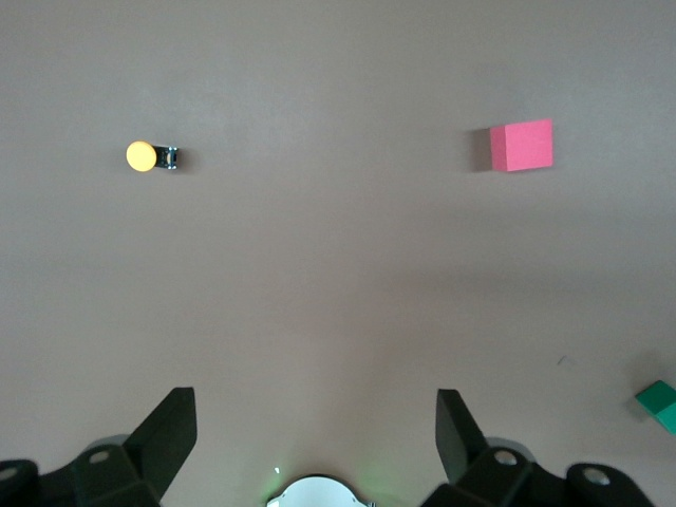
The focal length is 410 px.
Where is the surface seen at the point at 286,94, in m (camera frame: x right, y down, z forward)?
(-0.077, -0.231, 0.577)

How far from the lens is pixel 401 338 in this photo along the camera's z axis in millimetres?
661

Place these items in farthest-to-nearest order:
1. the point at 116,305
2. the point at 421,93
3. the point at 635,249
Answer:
the point at 116,305 > the point at 635,249 > the point at 421,93

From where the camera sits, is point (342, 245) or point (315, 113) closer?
point (315, 113)

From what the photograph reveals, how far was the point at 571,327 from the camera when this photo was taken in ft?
2.12

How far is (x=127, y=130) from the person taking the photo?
598mm

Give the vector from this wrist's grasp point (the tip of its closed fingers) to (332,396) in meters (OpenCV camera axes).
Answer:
(-0.005, 0.173, 0.529)

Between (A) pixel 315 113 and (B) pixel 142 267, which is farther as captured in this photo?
(B) pixel 142 267

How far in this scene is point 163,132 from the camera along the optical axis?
596 millimetres

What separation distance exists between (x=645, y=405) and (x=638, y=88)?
1.589ft

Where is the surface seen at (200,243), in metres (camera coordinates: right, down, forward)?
(-0.219, -0.023, 0.636)

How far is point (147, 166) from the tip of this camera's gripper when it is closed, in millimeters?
474

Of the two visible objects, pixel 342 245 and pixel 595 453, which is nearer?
pixel 342 245

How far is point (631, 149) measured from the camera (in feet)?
1.89

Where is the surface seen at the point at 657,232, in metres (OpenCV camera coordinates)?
(0.470, -0.037, 0.604)

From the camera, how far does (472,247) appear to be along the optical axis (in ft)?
2.04

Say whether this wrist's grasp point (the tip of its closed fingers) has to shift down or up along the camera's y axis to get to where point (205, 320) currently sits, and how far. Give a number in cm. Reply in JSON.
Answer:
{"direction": "down", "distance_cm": 4.0}

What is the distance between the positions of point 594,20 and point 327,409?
69.6cm

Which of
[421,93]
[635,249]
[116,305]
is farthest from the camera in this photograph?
[116,305]

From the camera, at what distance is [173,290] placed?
0.66m

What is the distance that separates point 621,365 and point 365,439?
439 millimetres

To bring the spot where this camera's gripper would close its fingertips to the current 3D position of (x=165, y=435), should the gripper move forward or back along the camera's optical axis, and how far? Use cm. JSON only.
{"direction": "back", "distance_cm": 3.9}

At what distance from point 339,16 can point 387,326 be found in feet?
1.50

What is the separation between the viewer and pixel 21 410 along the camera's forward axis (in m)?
0.72

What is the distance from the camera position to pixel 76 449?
740 mm

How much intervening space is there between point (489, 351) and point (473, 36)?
0.47 m

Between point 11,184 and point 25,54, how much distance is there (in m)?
0.19
